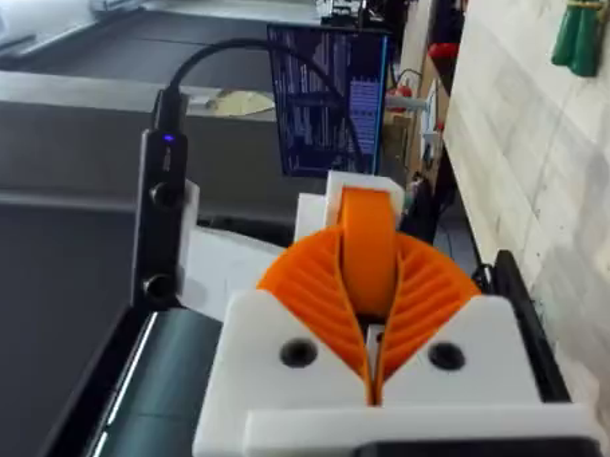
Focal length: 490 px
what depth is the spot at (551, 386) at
30.2 centimetres.
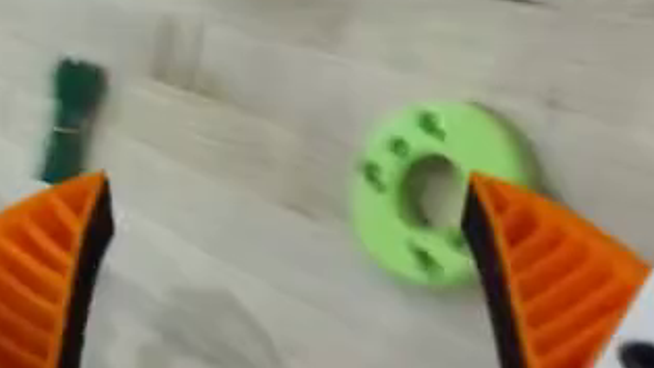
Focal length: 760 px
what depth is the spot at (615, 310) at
13.5 centimetres.
